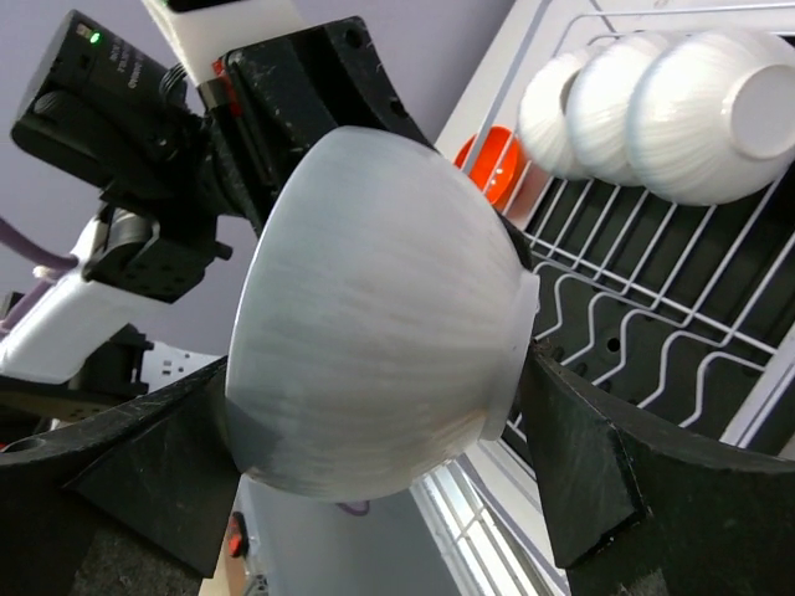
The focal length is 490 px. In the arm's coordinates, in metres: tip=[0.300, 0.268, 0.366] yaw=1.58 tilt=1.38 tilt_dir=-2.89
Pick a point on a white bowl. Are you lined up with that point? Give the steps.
White bowl: at (711, 118)
Spot straight below the gripper: (748, 432)
Error right in the picture ≈ 0.051 m, after correcting for the viewing angle (in raw pixels, the point is left of the landing spot)
Error up in the picture ≈ 0.175 m
Picture right, in the arm's axes = (cos(yaw), sin(yaw)) = (cos(1.58), sin(1.58)) = (-0.009, 1.000)
Picture up, in the arm's axes = (-sin(yaw), cos(yaw)) = (-1.000, -0.009)
Move = error right · picture right + error up · picture up = 0.051 · (-0.009, 1.000) + 0.175 · (-1.000, -0.009) = (-0.175, 0.049) m
Target = tip + move = (0.300, 0.268) + (-0.175, 0.049) = (0.125, 0.317) m
Distance to move = √((-0.175)² + 0.049²) = 0.182 m
Lined up (within 0.02 m)? 0.182 ≥ 0.02, so no
